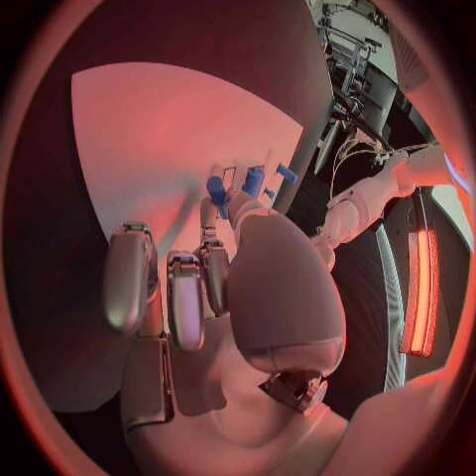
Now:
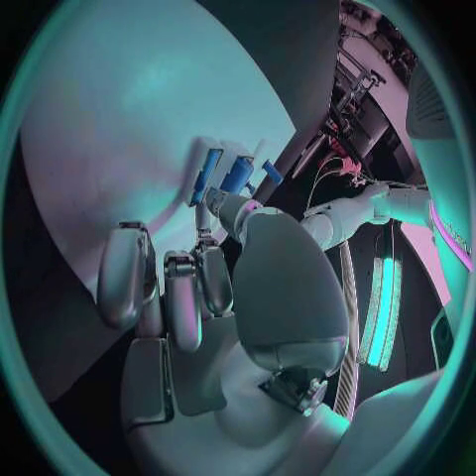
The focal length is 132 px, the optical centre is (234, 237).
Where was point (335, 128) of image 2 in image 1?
[344, 111]
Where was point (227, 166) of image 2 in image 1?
[242, 178]
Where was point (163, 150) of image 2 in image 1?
[190, 178]
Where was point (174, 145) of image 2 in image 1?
[197, 173]
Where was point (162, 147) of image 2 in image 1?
[189, 176]
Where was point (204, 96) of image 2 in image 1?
[213, 132]
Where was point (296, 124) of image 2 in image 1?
[301, 122]
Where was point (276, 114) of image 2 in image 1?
[277, 122]
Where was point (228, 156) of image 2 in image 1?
[241, 170]
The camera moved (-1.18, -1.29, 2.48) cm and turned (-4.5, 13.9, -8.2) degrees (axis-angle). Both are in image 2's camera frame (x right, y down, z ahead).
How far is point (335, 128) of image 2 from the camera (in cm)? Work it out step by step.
In image 1: (344, 111)
Lens distortion: too large to triangulate
Depth by eye ≈ 43.2 cm
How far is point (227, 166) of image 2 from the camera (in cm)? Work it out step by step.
In image 1: (242, 178)
Lens distortion: too large to triangulate
Depth by eye ≈ 12.6 cm
